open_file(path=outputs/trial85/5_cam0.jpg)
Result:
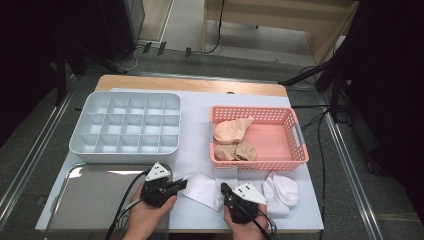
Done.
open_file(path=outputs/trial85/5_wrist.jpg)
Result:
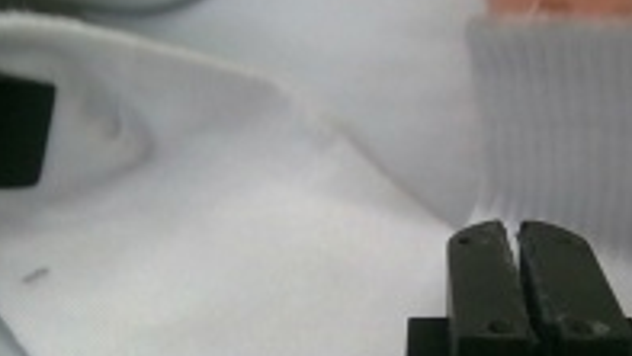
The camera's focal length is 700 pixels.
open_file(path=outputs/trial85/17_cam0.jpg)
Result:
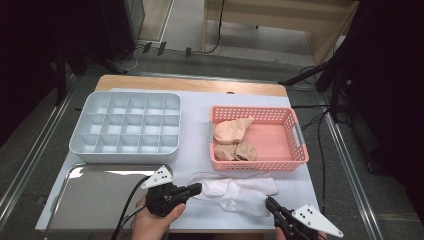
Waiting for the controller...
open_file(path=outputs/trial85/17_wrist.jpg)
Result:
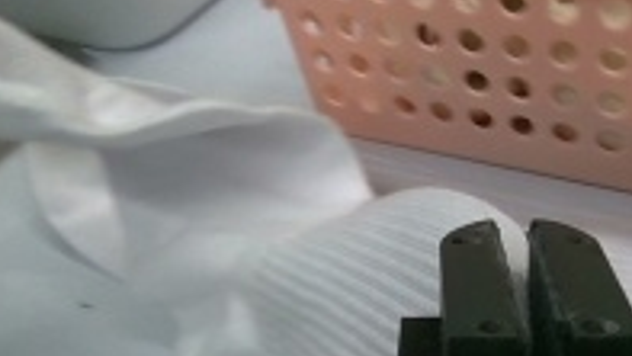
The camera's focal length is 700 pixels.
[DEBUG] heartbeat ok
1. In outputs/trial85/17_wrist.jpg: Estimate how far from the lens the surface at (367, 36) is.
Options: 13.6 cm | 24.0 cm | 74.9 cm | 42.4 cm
24.0 cm
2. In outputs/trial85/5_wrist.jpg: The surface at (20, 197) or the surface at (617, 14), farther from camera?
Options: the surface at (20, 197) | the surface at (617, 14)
the surface at (20, 197)
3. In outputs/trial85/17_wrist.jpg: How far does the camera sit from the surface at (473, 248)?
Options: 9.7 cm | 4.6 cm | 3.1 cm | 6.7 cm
9.7 cm
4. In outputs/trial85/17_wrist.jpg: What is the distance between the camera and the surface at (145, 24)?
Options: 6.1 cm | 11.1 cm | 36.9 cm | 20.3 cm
36.9 cm
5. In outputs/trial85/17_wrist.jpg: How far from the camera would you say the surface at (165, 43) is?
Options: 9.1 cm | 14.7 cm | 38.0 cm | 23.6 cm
38.0 cm
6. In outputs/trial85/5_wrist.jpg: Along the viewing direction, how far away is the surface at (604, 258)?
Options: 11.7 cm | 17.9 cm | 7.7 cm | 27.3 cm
11.7 cm
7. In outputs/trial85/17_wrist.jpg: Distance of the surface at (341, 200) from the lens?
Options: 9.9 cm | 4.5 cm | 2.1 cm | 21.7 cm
21.7 cm
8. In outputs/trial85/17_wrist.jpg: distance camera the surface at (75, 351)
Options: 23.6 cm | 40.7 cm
23.6 cm
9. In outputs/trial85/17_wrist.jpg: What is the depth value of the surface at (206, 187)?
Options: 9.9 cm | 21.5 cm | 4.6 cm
21.5 cm
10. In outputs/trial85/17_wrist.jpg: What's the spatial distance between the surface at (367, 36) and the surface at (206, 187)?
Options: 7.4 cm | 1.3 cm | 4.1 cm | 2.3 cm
7.4 cm
